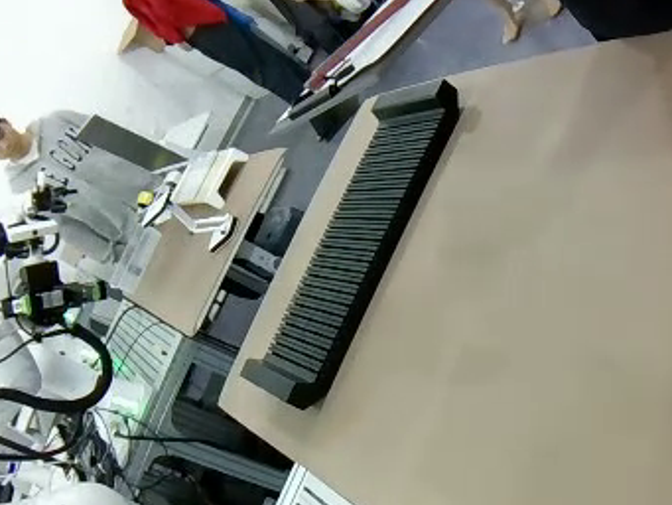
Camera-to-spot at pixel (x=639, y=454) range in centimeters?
about 48.0 centimeters
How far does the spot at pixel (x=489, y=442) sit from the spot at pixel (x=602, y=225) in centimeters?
about 23.0 centimeters
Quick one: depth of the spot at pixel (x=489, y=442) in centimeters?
about 62.0 centimeters
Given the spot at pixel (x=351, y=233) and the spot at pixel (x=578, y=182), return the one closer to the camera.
the spot at pixel (x=578, y=182)
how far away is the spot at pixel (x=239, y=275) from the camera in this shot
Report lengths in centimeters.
about 205.0 centimeters
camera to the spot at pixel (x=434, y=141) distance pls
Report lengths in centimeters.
about 94.6 centimeters
